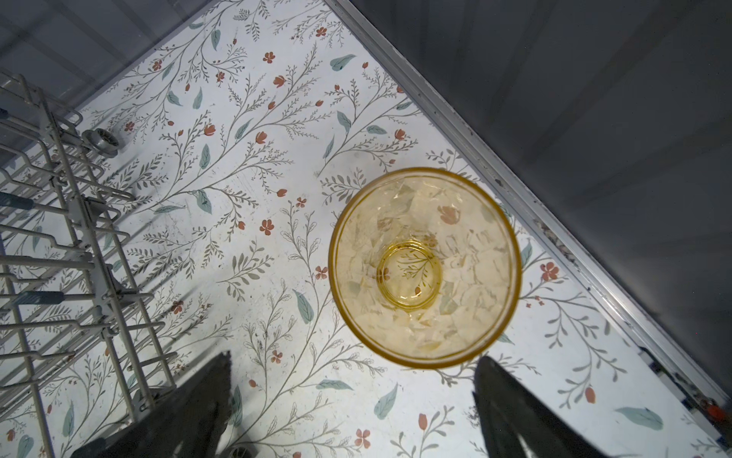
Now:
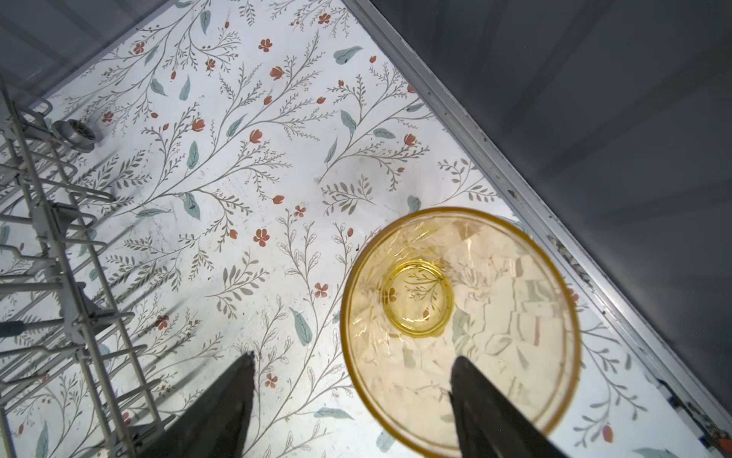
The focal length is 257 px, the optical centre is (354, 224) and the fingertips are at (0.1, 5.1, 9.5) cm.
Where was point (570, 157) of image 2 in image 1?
[545, 143]
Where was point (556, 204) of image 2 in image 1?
[539, 188]
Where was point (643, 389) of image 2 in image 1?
[622, 353]
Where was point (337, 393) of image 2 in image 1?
[337, 366]
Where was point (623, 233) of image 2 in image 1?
[599, 211]
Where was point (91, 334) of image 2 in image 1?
[118, 307]
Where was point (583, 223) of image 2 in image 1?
[564, 203]
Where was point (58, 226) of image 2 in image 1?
[89, 216]
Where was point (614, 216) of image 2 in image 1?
[589, 195]
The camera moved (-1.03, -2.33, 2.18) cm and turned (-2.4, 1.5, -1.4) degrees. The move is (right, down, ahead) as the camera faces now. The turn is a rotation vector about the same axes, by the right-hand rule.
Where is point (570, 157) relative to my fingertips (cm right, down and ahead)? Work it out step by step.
Same point in image 1: (545, 143)
Lens distortion: small
Corrected for the turn = (545, 143) rotated by (2.4, -1.5, 1.4) degrees = (539, 137)
Disparity in x = 539 - 570 = -31 px
Pixels from centre = 539 - 354 = 185 px
Depth = (focal length * move right - pixels from centre * move ahead) / disparity = (257 * (-1.03) - 185 * 2.18) / (-31) = (-264.71 - 403.3) / (-31) = -668.01 / (-31) = 21.5 cm
Right of the camera: about 18.2 cm
Down from the camera: about -5.3 cm
Offset = (right, down, depth) - fingertips = (18.2, -5.3, 21.5) - (0.1, 5.1, 9.5) = (18.1, -10.4, 12.0) cm
Between the fingers? no
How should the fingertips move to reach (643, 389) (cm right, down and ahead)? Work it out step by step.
Same point in image 1: (622, 353)
Lens distortion: small
Corrected for the turn = (622, 353) rotated by (2.4, -1.5, 1.4) degrees = (600, 343)
Disparity in y = 343 - 389 = -46 px
Pixels from centre = 343 - 224 = 119 px
Depth = (focal length * move down - pixels from centre * move ahead) / disparity = (257 * (-2.33) - 119 * 2.18) / (-46) = (-598.81 - 259.42) / (-46) = -858.23 / (-46) = 18.7 cm
Right of the camera: about 21.1 cm
Down from the camera: about 11.2 cm
Offset = (right, down, depth) - fingertips = (21.1, 11.2, 18.7) - (0.1, 5.1, 9.5) = (21.0, 6.1, 9.2) cm
Between the fingers? no
